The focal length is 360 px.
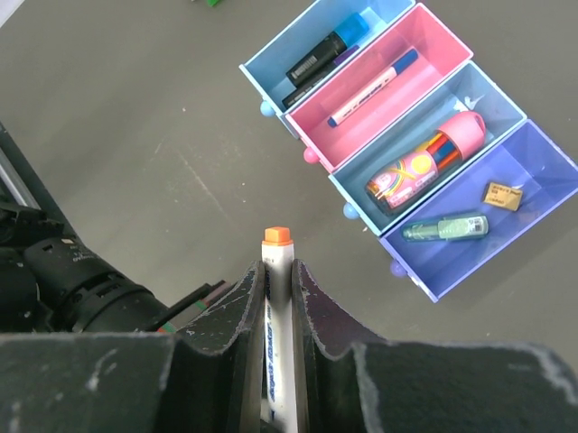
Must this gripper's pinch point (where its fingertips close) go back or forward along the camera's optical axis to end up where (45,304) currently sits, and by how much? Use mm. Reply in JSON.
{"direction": "forward", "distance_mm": 51}

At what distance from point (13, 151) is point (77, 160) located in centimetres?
11.4

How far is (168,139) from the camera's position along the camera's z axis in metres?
0.464

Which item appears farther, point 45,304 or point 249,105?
point 249,105

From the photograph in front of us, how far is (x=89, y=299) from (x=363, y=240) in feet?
0.939

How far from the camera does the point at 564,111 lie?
367mm

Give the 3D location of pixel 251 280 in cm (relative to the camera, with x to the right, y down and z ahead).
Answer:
(-1.2, 2.0, 11.5)

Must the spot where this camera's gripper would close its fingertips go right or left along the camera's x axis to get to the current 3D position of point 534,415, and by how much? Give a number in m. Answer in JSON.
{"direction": "right", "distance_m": 0.025}

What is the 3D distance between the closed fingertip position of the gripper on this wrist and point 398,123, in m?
0.248

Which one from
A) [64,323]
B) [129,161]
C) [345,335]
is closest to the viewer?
[345,335]

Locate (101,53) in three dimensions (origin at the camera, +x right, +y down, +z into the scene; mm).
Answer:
(-264, -234, 494)

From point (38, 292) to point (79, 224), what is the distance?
0.326m

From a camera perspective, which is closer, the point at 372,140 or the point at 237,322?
the point at 237,322

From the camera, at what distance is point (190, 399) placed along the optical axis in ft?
0.099

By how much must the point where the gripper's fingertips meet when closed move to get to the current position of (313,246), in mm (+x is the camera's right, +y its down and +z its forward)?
(33, 12, 266)

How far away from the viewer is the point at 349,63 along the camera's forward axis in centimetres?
34.5

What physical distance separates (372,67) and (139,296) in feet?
1.074

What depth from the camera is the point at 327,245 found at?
412mm

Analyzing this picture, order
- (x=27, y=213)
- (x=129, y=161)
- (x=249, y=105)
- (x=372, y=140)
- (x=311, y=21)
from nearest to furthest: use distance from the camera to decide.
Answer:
(x=27, y=213) → (x=372, y=140) → (x=311, y=21) → (x=249, y=105) → (x=129, y=161)

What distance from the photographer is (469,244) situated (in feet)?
1.231

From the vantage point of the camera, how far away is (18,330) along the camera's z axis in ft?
0.590

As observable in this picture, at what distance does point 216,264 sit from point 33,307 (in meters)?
0.256

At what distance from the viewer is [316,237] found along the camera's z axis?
0.415 meters

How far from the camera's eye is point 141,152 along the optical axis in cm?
47.2

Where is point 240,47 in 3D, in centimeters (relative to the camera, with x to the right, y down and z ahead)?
(-6.2, -22.0, 44.9)

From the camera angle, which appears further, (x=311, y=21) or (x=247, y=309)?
(x=311, y=21)

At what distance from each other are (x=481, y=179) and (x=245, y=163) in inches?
10.61
